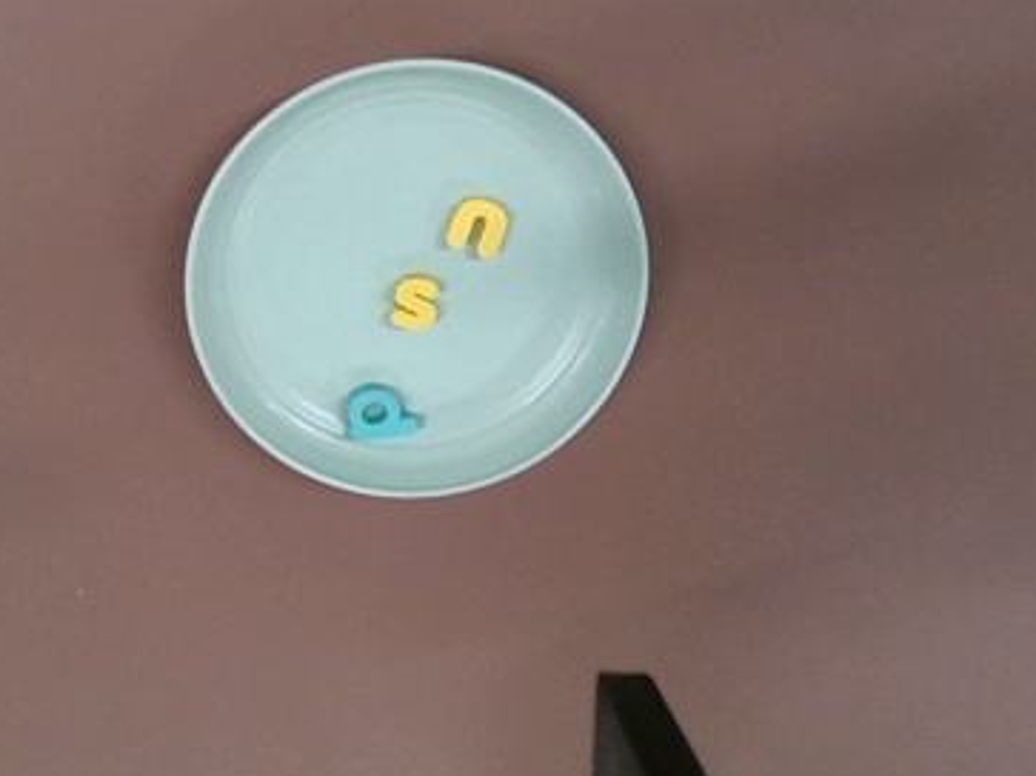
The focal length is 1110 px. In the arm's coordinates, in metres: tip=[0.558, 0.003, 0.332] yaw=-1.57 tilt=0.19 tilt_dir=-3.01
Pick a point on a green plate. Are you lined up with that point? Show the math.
Green plate: at (326, 241)
Going straight down, the gripper lands at: (300, 201)
Offset right in the picture ≈ 0.011 m
Offset up in the picture ≈ -0.019 m
Picture right, in the arm's axes = (cos(yaw), sin(yaw)) = (cos(-1.57), sin(-1.57)) = (0.001, -1.000)
Picture up, in the arm's axes = (-sin(yaw), cos(yaw)) = (1.000, 0.001)
Move = offset right * picture right + offset up * picture up = 0.011 * (0.001, -1.000) + (-0.019) * (1.000, 0.001) = (-0.019, -0.011) m
New position = tip + move = (0.558, 0.003) + (-0.019, -0.011) = (0.539, -0.008) m
Length of the move = sqrt((-0.019)^2 + (-0.011)^2) = 0.022 m
Lined up (within 0.02 m)? 0.022 >= 0.02, so no
